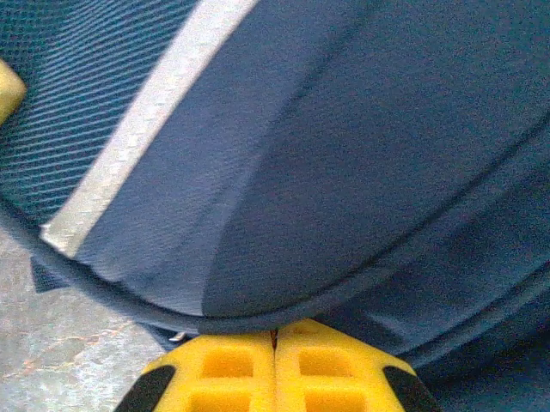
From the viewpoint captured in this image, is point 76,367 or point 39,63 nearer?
point 39,63

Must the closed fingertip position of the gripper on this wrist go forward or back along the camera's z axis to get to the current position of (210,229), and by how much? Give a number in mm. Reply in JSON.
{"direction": "back", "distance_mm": 19}

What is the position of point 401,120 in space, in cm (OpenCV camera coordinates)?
(2.4, -1.6, 6.6)

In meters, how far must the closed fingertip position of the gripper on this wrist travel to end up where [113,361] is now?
0.18

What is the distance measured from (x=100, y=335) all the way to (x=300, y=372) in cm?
21.1

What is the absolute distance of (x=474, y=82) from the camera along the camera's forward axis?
0.205ft

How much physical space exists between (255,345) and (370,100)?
0.06 metres

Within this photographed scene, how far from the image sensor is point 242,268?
0.08 metres

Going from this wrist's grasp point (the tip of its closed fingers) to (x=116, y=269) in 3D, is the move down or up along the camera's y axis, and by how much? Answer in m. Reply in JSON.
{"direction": "up", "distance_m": 0.019}

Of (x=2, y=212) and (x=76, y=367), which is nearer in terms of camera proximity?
(x=2, y=212)

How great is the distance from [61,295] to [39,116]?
206 millimetres

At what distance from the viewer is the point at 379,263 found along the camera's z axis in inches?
2.95

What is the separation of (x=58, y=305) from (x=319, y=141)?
0.26m

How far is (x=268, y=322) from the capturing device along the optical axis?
0.08 meters

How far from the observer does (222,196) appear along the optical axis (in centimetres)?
7.3

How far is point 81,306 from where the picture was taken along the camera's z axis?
0.768ft

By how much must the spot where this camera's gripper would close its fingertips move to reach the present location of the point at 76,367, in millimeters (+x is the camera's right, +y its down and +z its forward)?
(-138, 77, 133)

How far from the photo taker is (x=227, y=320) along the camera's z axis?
3.02 inches

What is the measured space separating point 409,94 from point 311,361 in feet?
0.19

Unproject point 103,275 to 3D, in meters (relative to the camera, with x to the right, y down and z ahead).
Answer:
(-0.043, 0.018, 0.081)

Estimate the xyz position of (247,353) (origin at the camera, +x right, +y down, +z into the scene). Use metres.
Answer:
(-0.006, 0.032, 0.070)

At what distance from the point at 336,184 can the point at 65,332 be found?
25.0cm

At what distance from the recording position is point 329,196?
73 mm

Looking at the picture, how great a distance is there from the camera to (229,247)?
7.5 cm
